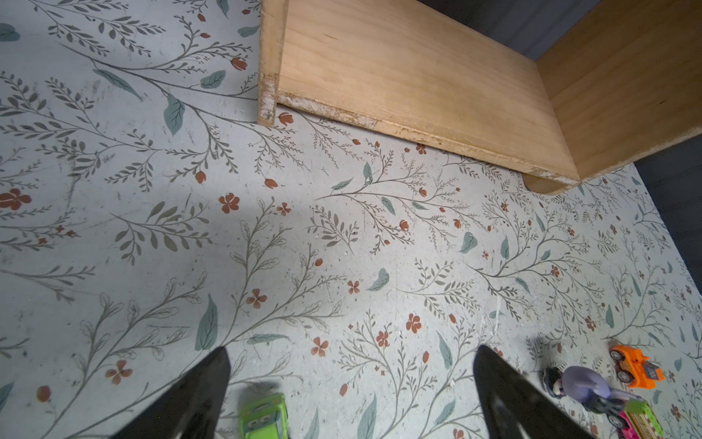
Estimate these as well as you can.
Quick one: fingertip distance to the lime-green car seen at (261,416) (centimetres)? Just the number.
10.7

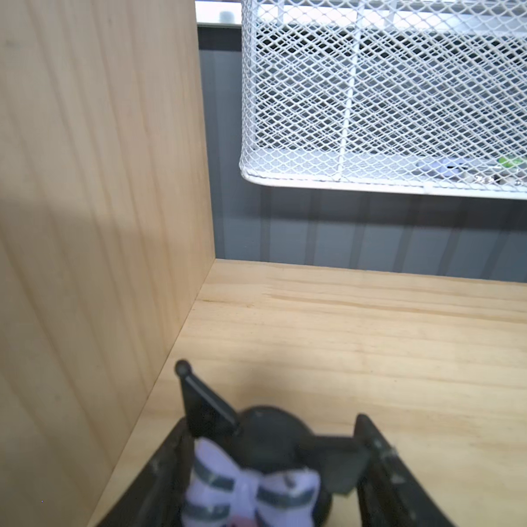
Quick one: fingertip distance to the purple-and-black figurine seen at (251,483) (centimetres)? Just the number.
2.9

